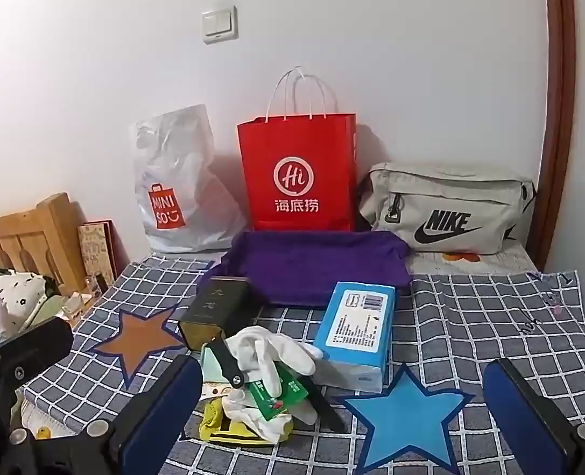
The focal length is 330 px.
what is distance of the spot at pixel (x=338, y=335) to the camera
=> 39.4 centimetres
Tell me whether the spot at pixel (x=476, y=119) is closer to the camera than the spot at pixel (x=449, y=292).
=> no
Answer this for the image: the spot at pixel (x=344, y=72) closer to the camera than the spot at pixel (x=149, y=311)?
=> no
What is the depth value of the spot at pixel (x=490, y=257)?
=> 61.7 centimetres
what depth is the spot at pixel (x=565, y=269) at
=> 58.0 centimetres
Now find how far the spot at pixel (x=476, y=119) is from the spot at pixel (x=338, y=335).
=> 59.6 centimetres
